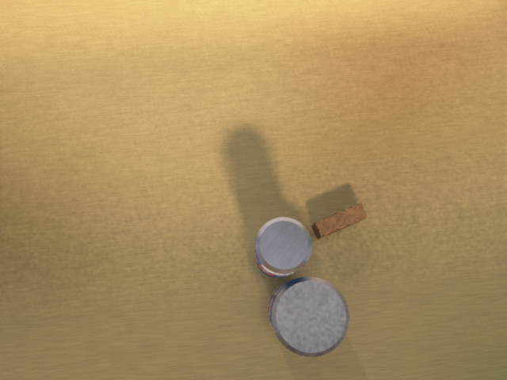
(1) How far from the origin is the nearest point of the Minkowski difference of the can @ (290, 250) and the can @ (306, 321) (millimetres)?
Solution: 6
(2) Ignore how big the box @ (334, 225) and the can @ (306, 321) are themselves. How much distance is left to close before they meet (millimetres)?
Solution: 50
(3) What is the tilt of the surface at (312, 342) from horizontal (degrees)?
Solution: 0
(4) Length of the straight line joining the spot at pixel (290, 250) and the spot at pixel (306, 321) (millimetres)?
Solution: 70
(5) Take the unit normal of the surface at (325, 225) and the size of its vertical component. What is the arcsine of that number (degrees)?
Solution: 90
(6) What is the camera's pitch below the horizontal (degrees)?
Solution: 78
